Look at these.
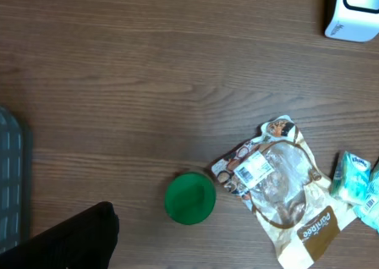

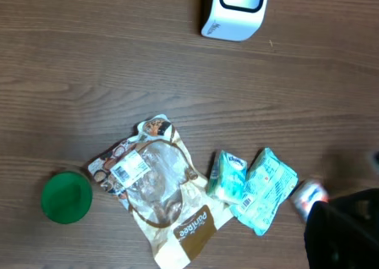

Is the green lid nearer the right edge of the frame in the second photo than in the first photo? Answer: no
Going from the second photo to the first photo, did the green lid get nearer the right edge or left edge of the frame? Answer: right edge
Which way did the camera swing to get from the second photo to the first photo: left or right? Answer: left
